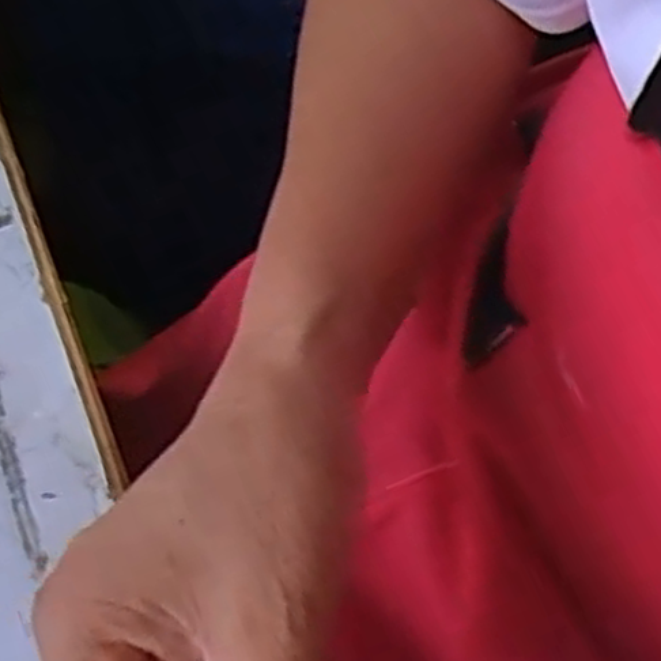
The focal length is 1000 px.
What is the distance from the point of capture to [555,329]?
0.995ft

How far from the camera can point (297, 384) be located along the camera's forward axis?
249 millimetres

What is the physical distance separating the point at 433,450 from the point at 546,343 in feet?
0.285

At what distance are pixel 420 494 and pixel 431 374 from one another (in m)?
0.045

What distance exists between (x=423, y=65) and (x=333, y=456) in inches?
5.90

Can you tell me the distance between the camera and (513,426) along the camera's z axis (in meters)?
0.318

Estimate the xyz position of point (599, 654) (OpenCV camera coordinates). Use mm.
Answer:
(85, 103, 318)

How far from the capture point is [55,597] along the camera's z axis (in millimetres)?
234

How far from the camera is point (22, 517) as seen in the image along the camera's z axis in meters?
0.366

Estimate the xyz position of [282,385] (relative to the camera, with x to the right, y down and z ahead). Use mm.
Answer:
(-12, 13, 248)

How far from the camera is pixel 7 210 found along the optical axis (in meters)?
0.432

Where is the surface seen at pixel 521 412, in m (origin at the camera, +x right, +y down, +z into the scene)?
(0.061, 0.026, 0.315)

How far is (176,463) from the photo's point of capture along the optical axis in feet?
0.806

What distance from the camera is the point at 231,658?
225 mm

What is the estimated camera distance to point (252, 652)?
22.5 centimetres
